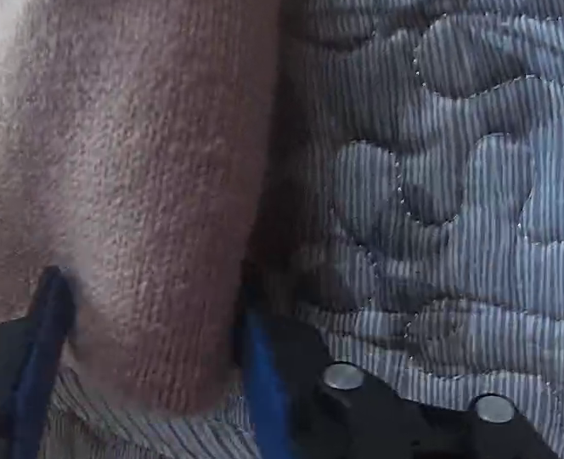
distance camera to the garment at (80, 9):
99 mm
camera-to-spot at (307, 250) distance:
134 mm
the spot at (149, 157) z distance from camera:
99 mm
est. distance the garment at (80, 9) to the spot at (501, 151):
99 mm
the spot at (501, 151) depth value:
110 mm
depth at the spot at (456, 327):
116 mm
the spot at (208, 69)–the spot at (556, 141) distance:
78 mm
